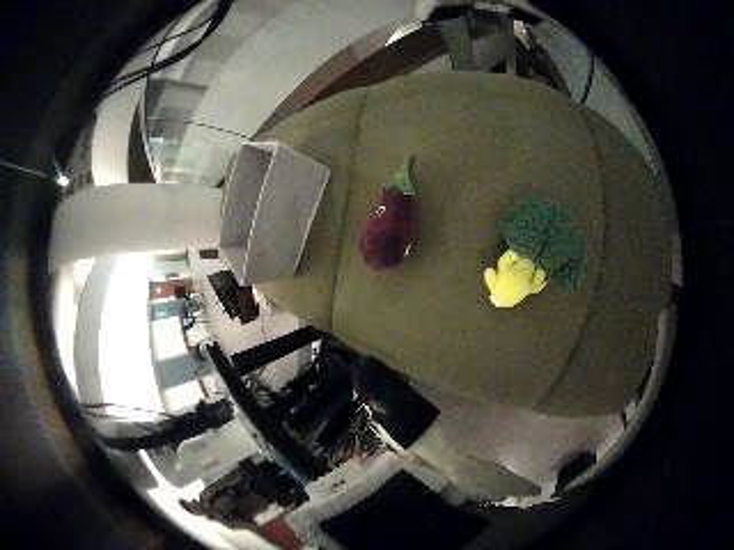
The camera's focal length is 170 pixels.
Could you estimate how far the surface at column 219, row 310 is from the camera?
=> 281.4 centimeters
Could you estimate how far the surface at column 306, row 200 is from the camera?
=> 38.9 centimeters
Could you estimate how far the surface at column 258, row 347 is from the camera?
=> 43.0 centimeters
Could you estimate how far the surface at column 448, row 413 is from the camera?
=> 71.9 centimeters
